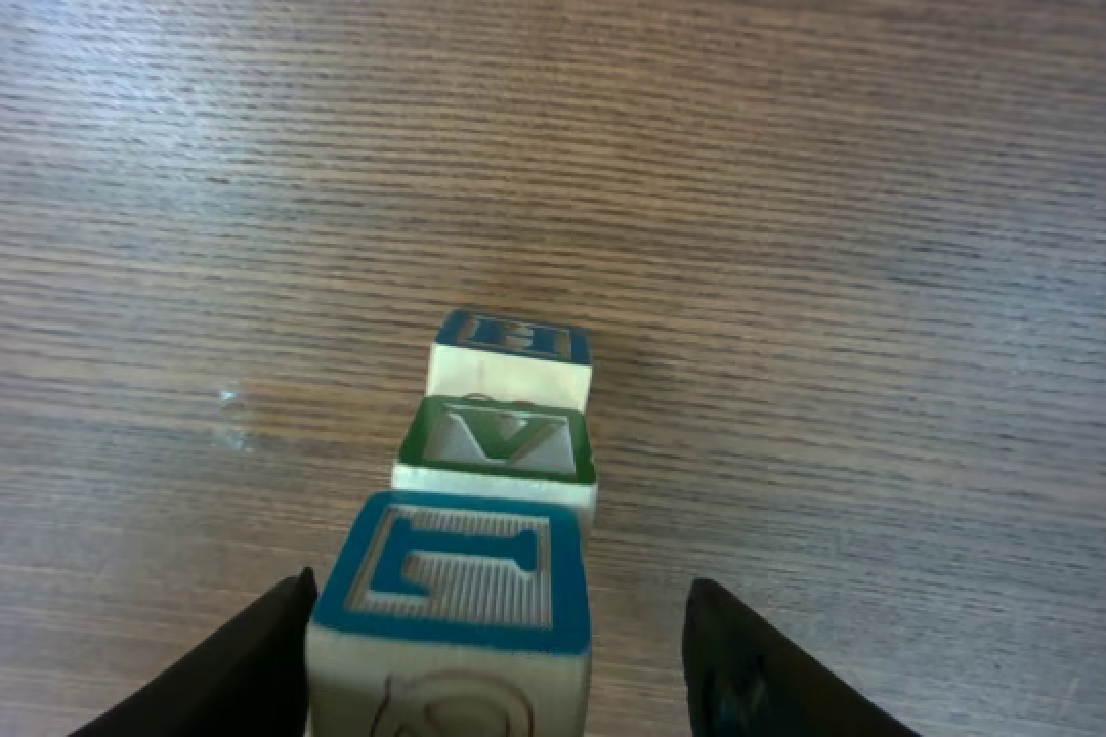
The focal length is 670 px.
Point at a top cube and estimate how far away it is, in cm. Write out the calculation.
Pixel: (508, 359)
Edge pixels: (432, 350), (591, 368)
Apparent size = √((591 − 432)² + (368 − 350)²) = 160 px
Physical size ≈ 2.9 cm
Distance = focal length × physical size ÷ apparent size = 670 × 2.9 ÷ 160 = 12.1 cm
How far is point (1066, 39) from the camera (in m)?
0.128
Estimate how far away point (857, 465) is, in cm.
15.6
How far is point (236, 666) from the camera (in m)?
0.068
